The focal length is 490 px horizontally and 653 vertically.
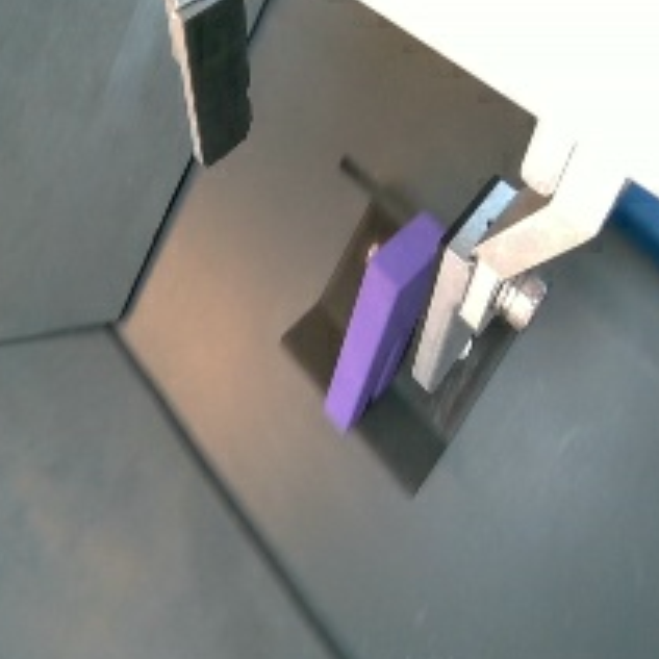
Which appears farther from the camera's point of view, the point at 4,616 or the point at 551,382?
the point at 4,616

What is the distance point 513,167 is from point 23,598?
0.41m

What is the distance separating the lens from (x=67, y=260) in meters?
0.41

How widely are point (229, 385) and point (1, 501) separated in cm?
19.4

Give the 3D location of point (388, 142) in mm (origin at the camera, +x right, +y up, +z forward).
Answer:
(42, 101, 351)

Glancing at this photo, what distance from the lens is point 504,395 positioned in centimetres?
32.3

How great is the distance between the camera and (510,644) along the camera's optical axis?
0.32 m

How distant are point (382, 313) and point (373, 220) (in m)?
0.11

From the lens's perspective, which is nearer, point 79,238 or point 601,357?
point 601,357

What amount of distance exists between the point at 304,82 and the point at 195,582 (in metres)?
0.30

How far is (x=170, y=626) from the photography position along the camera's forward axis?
1.143 ft

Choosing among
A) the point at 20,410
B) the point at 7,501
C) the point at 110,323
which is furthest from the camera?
the point at 110,323

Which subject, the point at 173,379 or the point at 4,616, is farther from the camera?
the point at 173,379

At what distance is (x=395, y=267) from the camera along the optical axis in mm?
247

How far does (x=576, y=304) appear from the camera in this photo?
0.31 metres

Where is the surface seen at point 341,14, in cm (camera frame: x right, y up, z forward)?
(0.9, 17.8, 36.5)

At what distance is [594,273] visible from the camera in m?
0.30

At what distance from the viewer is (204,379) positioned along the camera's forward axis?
1.352ft

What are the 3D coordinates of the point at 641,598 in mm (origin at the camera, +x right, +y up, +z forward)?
(180, -117, 294)

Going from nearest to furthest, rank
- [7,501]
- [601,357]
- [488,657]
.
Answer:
[601,357] < [488,657] < [7,501]

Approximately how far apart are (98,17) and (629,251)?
38.7cm

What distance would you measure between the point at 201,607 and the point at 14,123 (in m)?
0.32

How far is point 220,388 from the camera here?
407mm
